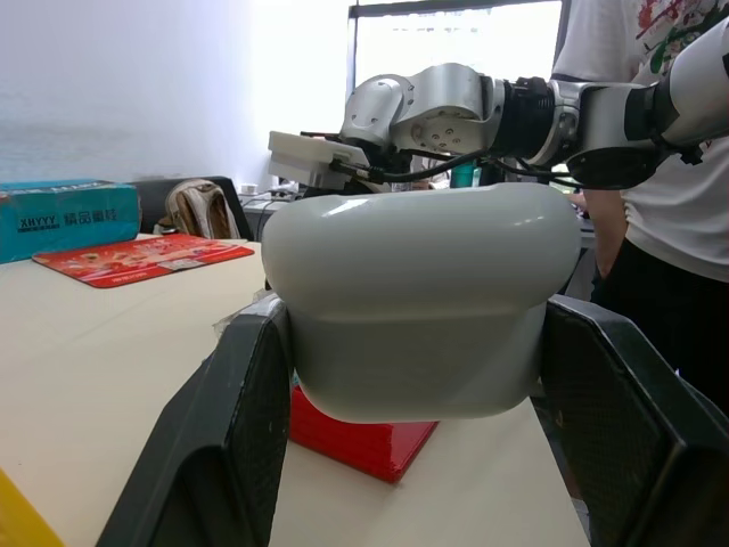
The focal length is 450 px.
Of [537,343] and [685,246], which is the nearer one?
[537,343]

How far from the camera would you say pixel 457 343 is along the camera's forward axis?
0.086m

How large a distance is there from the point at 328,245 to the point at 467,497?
8.64 inches

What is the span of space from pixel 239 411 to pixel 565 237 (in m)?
0.059

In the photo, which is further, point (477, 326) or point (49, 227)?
point (49, 227)

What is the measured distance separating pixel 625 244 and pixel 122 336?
867 mm

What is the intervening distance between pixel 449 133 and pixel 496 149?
0.132 ft

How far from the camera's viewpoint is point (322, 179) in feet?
1.046

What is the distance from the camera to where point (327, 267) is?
7.7 cm

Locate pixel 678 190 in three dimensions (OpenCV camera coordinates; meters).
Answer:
(0.531, -0.145, 0.729)

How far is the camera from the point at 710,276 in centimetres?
73.0

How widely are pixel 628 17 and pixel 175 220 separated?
3.250 feet

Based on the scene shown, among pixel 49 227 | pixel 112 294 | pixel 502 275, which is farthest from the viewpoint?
pixel 49 227

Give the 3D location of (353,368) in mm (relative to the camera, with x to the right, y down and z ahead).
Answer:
(-1, 18, 89)

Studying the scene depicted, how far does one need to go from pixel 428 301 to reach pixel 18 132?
1.039 meters

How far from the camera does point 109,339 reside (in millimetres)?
426

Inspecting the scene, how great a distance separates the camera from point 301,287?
80mm

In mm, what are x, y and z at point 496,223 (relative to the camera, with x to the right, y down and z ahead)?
(23, -9, 75)

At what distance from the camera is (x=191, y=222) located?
44.42 inches

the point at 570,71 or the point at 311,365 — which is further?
the point at 570,71

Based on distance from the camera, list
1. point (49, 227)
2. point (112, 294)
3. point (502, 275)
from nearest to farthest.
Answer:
point (502, 275), point (112, 294), point (49, 227)

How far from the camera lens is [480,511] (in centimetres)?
23.6

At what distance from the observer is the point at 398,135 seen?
1.177 ft
